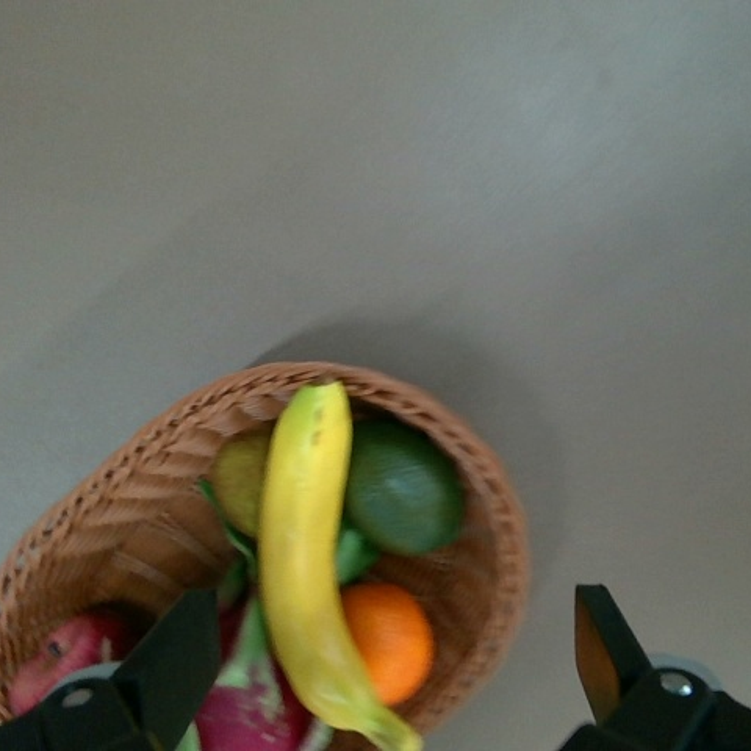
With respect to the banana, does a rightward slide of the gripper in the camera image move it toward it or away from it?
away from it
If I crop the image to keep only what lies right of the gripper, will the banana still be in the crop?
no
